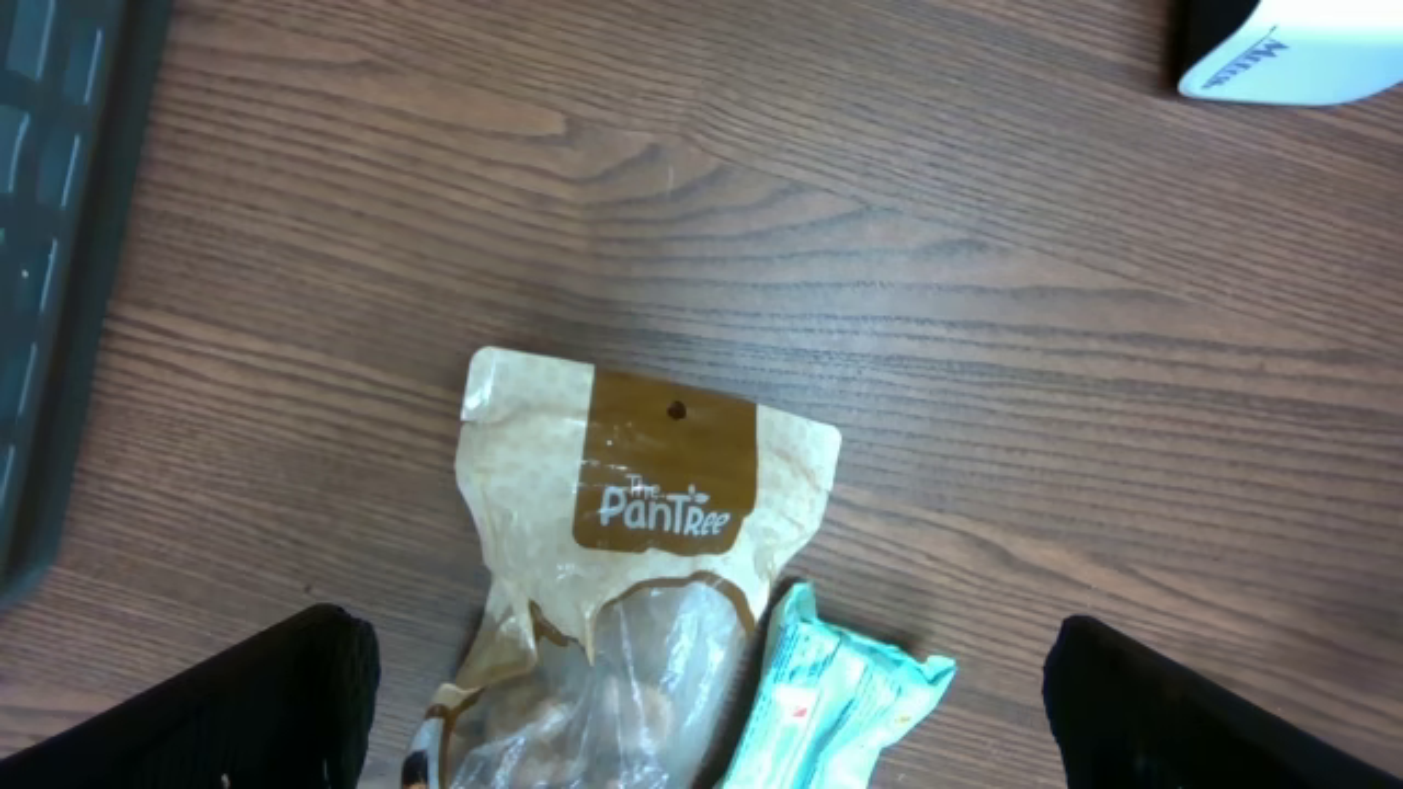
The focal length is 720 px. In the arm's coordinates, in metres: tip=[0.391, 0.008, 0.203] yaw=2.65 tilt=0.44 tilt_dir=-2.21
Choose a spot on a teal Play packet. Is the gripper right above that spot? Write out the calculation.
Teal Play packet: at (849, 691)
Where the gripper would land: (668, 483)
Gap right in the image ≈ 0.072 m
Gap up in the image ≈ -0.084 m
Image right, in the arm's axes = (cos(yaw), sin(yaw)) = (cos(2.65), sin(2.65)) = (-0.882, 0.472)
Image up, in the arm's axes = (-sin(yaw), cos(yaw)) = (-0.472, -0.882)
Move = gap right × image right + gap up × image up = 0.072 × (-0.882, 0.472) + (-0.084) × (-0.472, -0.882) = (-0.024, 0.108) m
New position = tip + move = (0.391, 0.008) + (-0.024, 0.108) = (0.367, 0.116) m
Length of the move = √((-0.024)² + 0.108²) = 0.111 m
Lined up (within 0.02 m)? 0.111 ≥ 0.02, so no
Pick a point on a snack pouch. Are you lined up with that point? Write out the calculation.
Snack pouch: at (645, 483)
Where the gripper would land: (668, 483)
Gap right in the image ≈ -0.008 m
Gap up in the image ≈ 0.000 m
Image right, in the arm's axes = (cos(yaw), sin(yaw)) = (cos(2.65), sin(2.65)) = (-0.882, 0.472)
Image up, in the arm's axes = (-sin(yaw), cos(yaw)) = (-0.472, -0.882)
Move = gap right × image right + gap up × image up = -0.008 × (-0.882, 0.472) + 0.000 × (-0.472, -0.882) = (0.007, -0.004) m
New position = tip + move = (0.391, 0.008) + (0.007, -0.004) = (0.398, 0.004) m
Length of the move = √(0.007² + (-0.004)²) = 0.008 m
Lined up (within 0.02 m)? 0.008 < 0.02, so yes
